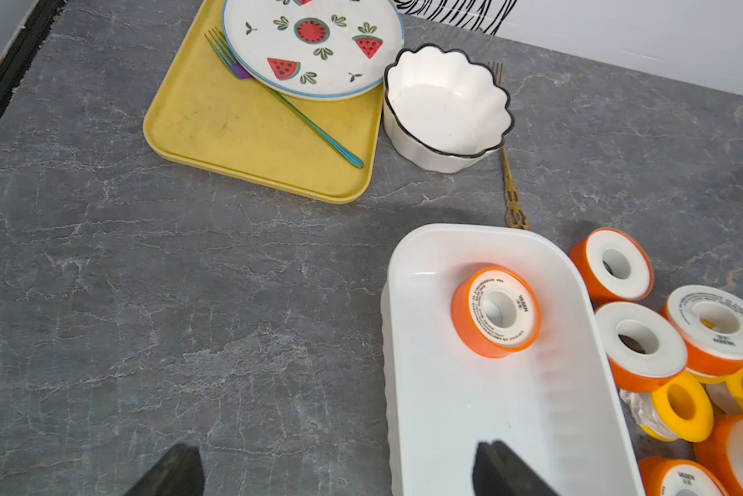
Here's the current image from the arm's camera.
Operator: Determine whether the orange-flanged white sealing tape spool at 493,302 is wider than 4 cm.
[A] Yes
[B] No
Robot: [A]
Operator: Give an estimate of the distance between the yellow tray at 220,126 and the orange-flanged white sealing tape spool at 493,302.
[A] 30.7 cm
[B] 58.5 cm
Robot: [A]
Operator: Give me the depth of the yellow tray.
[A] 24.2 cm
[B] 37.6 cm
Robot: [B]
